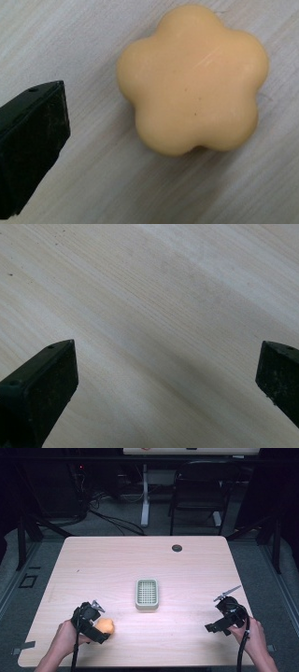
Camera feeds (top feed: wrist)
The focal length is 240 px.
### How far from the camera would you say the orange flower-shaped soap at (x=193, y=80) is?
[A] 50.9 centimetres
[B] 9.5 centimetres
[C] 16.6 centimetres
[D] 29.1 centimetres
[B]

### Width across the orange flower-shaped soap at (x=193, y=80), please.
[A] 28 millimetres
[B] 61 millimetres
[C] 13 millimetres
[B]

